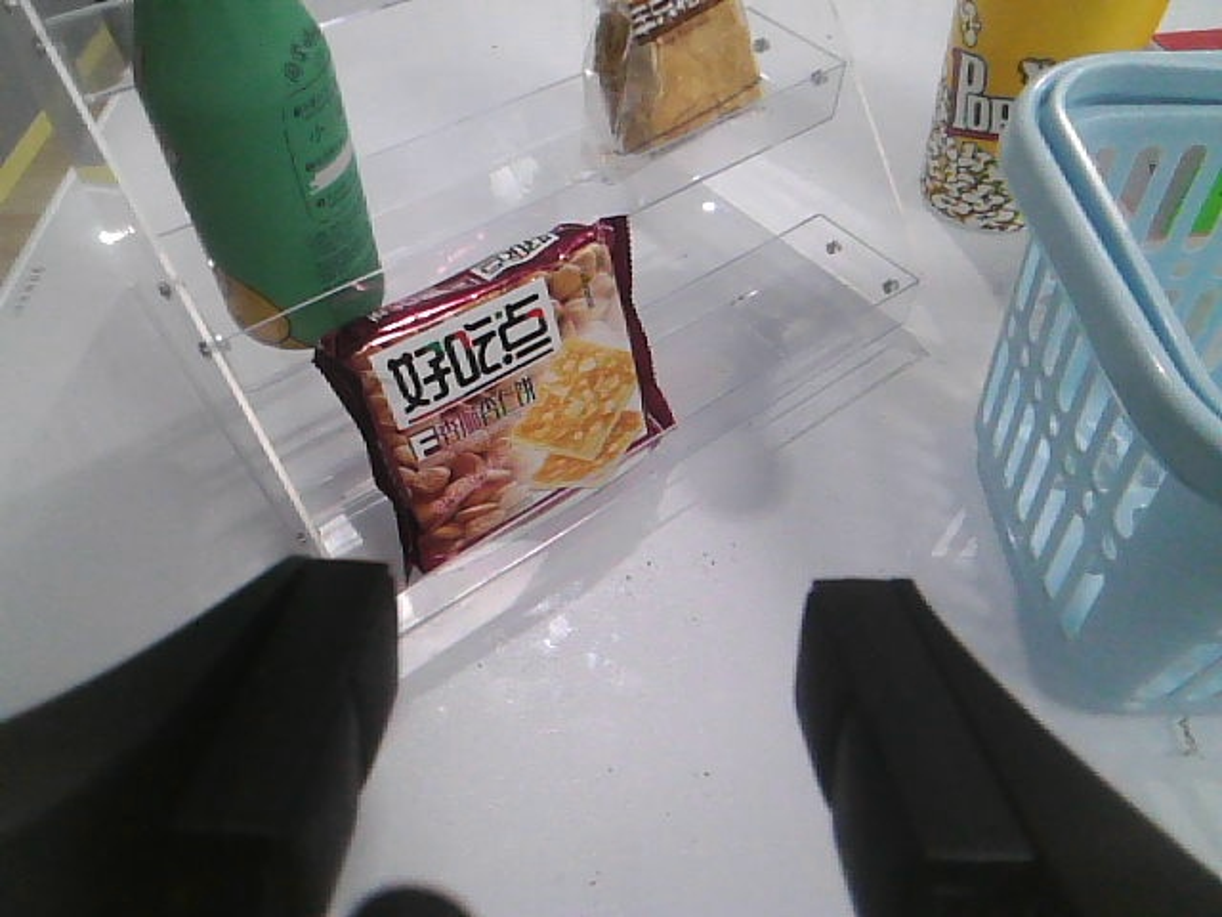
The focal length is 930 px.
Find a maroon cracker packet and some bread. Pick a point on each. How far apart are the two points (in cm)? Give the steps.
Maroon cracker packet: at (506, 394), depth ≈ 39.6 cm
Bread: at (671, 67), depth ≈ 43.8 cm
Difference in the image plane ≈ 16.9 cm
Depth difference = 43.8 - 39.6 = 4.2 cm
Distance = sqrt(difference in the image plane^2 + depth difference^2) = sqrt(16.9^2 + 4.2^2) = 17.4 cm
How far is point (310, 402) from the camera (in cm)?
51.1
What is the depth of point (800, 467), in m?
0.478
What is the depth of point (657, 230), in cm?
60.5
